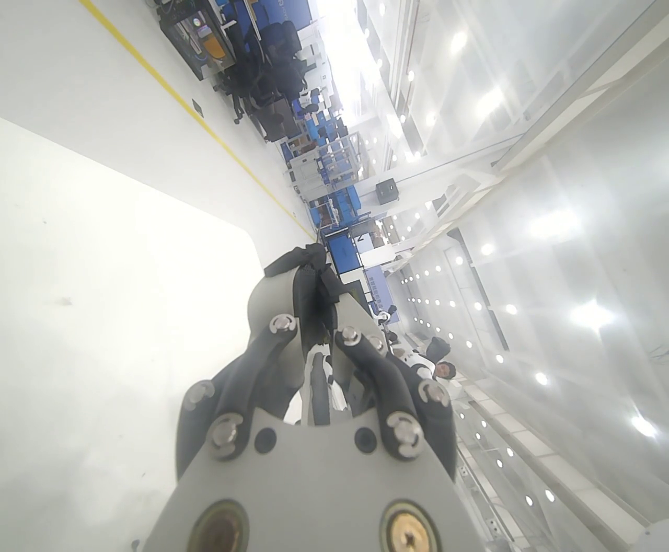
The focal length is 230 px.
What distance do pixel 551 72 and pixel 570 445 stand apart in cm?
587.1

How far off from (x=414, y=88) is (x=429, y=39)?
765mm

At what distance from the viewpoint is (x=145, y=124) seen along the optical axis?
4.631 feet

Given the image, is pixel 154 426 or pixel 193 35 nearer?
pixel 154 426

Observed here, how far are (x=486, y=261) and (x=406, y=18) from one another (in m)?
4.829

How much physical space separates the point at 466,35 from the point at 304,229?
161.93 inches

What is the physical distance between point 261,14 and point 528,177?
15.647 feet

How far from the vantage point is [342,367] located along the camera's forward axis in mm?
90

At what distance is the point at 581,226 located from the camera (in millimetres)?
3339

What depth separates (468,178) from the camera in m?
4.744

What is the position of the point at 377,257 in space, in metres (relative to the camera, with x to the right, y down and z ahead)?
(1.557, -0.473, 6.551)

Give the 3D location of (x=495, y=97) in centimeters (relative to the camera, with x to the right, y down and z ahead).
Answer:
(289.9, -295.3, 389.9)

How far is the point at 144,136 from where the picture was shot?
1.376 metres

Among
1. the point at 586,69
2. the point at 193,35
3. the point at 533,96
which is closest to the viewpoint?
the point at 193,35

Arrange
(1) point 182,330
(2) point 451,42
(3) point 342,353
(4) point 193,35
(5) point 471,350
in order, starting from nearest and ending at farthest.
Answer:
(3) point 342,353
(1) point 182,330
(4) point 193,35
(2) point 451,42
(5) point 471,350

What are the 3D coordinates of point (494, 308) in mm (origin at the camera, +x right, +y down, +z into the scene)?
(3767, 739, 5084)

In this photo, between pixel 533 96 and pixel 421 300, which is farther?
pixel 421 300

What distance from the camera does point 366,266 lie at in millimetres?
6430

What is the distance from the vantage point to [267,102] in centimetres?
324.6

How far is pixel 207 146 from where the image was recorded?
2074 millimetres

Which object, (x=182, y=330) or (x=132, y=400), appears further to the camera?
(x=182, y=330)

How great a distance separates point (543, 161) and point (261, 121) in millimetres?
4534

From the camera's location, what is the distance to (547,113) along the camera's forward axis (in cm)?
332.8
